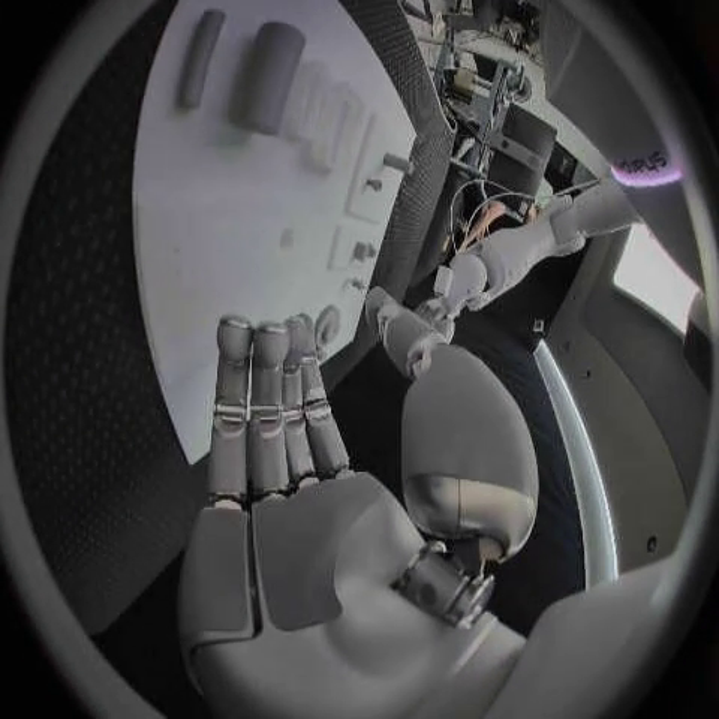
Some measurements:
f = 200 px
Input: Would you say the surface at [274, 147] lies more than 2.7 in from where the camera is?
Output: yes
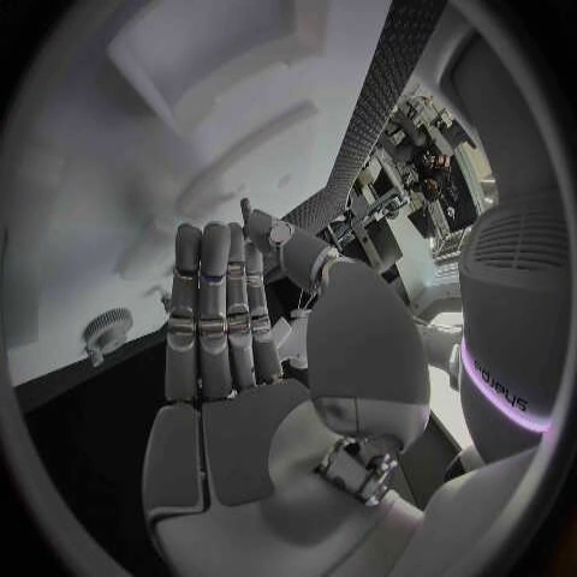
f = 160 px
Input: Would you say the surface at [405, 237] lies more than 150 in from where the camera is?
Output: no
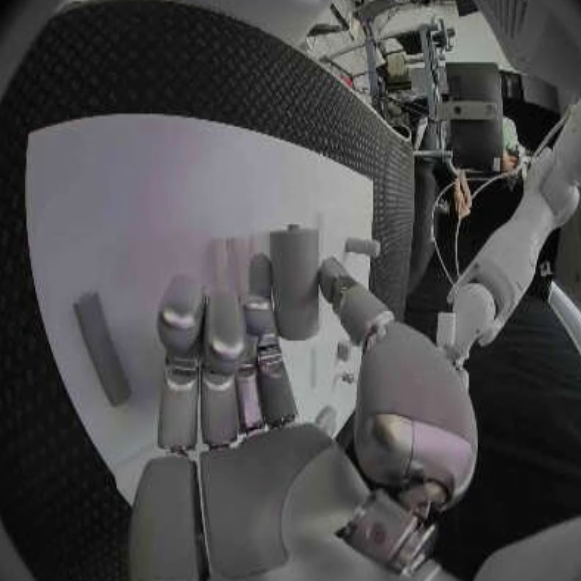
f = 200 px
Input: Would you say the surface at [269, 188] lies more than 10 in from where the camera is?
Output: no
